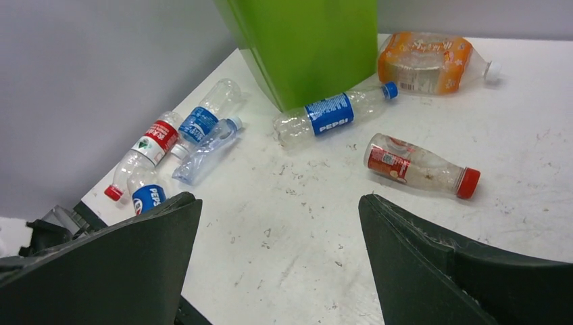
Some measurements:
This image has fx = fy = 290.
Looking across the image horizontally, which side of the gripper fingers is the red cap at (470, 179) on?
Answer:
right
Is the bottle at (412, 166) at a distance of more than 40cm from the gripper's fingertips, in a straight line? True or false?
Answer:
false
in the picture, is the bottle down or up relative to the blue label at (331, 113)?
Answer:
down
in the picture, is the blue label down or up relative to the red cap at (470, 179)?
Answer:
up
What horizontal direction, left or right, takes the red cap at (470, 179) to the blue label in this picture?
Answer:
left
